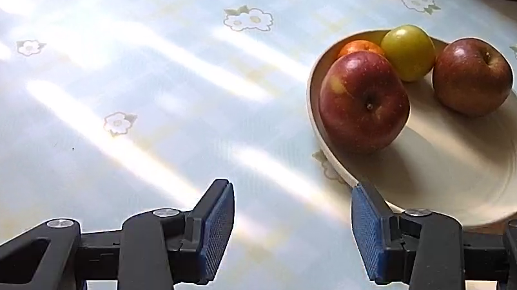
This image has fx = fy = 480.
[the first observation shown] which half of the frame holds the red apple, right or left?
right
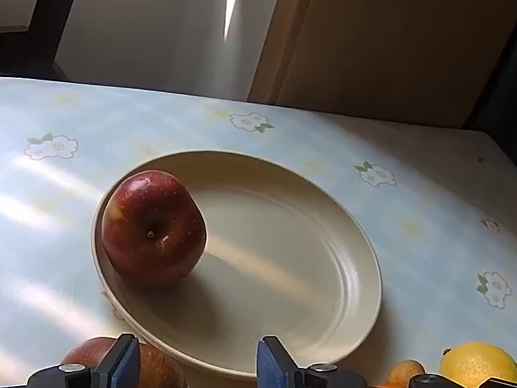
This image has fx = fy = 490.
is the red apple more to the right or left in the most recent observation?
left
